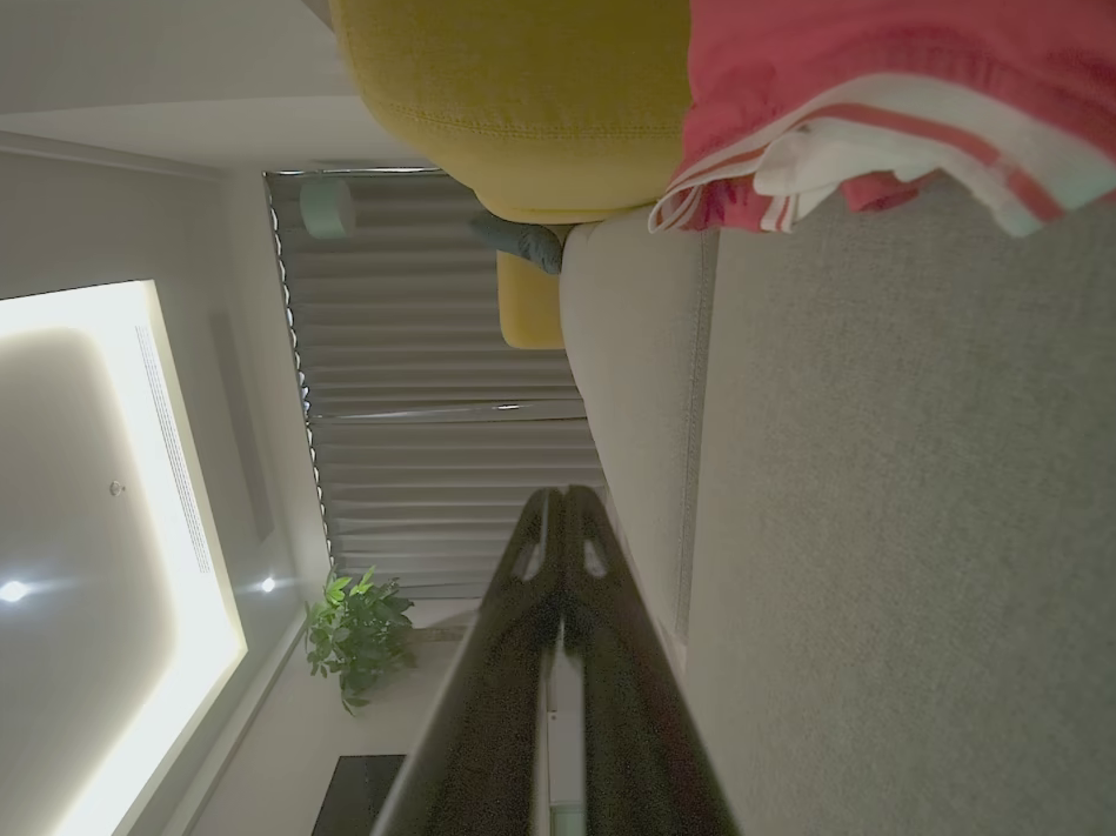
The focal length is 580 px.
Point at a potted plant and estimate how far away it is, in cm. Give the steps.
Location: (359, 635)
Opposite edges: (324, 590), (393, 674)
Apparent size = sqrt((393 - 324)^2 + (674 - 590)^2) = 109 px
Real size: about 71.9 cm
Distance = focal length * real size / apparent size = 580 * 71.9 / 109 = 382.6 cm
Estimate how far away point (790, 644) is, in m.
0.263
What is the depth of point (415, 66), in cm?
46.0
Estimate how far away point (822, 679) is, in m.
0.236
